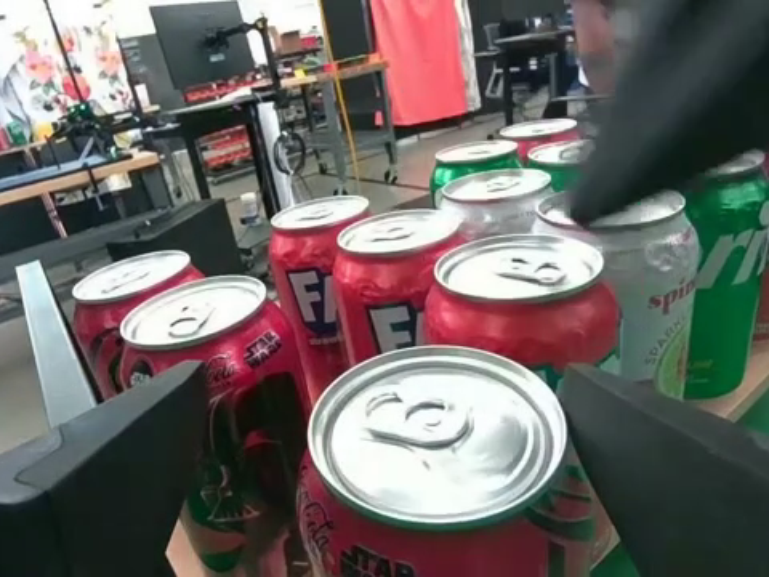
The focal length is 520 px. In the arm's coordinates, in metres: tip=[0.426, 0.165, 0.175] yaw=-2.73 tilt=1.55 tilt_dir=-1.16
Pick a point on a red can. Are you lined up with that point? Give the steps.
Red can: at (438, 465)
Where the gripper would land if it went straight down: (388, 404)
Gap right in the image ≈ 0.007 m
Gap up in the image ≈ -0.016 m
Image right, in the arm's axes = (cos(yaw), sin(yaw)) = (cos(-2.73), sin(-2.73)) = (-0.916, -0.400)
Image up, in the arm's axes = (-sin(yaw), cos(yaw)) = (0.400, -0.916)
Move = gap right × image right + gap up × image up = 0.007 × (-0.916, -0.400) + (-0.016) × (0.400, -0.916) = (-0.013, 0.012) m
Target = tip + move = (0.426, 0.165) + (-0.013, 0.012) = (0.413, 0.177) m
Distance to move = √((-0.013)² + 0.012²) = 0.018 m
Lined up (within 0.02 m)? 0.018 < 0.02, so yes
